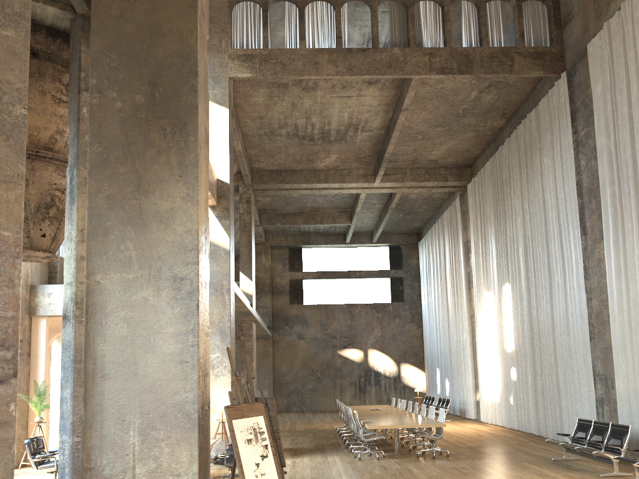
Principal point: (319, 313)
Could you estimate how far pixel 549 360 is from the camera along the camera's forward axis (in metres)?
13.8

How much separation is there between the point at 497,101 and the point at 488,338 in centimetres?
738

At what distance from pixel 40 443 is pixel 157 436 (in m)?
5.58

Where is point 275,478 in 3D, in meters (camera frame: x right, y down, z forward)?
(-0.44, 1.66, 5.52)

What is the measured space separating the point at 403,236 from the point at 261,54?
17.6 metres

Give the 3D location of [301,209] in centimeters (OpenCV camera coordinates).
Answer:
(-81, -473, 2497)

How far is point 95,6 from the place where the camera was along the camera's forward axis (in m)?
5.61

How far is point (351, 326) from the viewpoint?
29.1 meters

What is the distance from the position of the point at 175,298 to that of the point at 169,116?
184 centimetres

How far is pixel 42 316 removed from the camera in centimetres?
1253

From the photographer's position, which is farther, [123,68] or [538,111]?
[538,111]

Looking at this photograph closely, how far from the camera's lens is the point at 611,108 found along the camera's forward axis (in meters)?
10.8

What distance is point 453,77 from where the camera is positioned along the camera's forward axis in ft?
46.4

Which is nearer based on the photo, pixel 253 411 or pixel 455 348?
pixel 253 411

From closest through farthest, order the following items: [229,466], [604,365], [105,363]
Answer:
[105,363]
[229,466]
[604,365]

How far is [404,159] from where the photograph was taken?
19480 millimetres

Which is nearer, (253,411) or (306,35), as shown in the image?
(253,411)

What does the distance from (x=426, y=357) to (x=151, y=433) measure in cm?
2359

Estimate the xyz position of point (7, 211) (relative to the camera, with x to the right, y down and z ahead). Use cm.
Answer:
(-267, -87, 469)

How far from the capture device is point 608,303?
1144cm

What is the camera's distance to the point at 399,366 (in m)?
28.9

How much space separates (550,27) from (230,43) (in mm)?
7765

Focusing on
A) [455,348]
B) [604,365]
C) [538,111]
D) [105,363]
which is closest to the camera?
[105,363]
